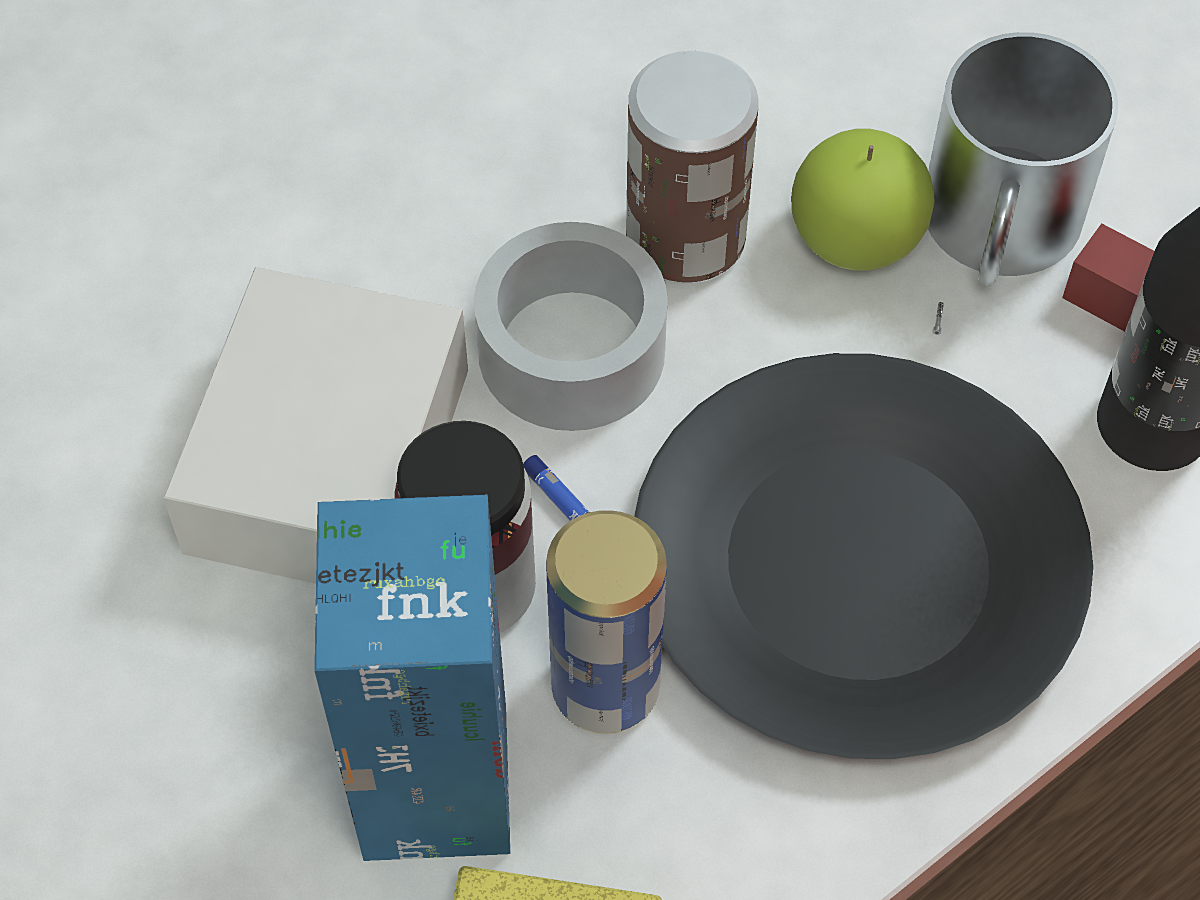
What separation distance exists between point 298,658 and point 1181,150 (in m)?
0.574

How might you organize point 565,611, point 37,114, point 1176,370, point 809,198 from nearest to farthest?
point 565,611 < point 1176,370 < point 809,198 < point 37,114

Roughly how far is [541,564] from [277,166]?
29.6 centimetres

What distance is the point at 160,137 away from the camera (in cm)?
126.3

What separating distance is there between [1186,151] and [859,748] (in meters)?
0.428

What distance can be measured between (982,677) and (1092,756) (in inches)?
35.28

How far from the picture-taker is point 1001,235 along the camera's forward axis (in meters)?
1.136

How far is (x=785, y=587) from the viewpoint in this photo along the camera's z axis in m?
1.111

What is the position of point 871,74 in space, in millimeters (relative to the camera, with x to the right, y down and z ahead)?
(157, -218, 1287)

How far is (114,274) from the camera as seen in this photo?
121.4cm

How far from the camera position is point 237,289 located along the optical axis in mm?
1209

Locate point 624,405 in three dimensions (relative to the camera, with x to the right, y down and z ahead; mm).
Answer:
(13, -23, 1158)

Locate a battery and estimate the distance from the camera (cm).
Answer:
(554,488), 113.3 cm

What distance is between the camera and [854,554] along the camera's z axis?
3.678 ft

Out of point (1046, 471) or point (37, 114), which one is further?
point (37, 114)

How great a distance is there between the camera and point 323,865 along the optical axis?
1.041m

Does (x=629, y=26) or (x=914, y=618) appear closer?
(x=914, y=618)

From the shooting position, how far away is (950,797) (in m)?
1.058

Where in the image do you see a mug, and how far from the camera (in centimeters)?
(1021, 120), 123.3 centimeters
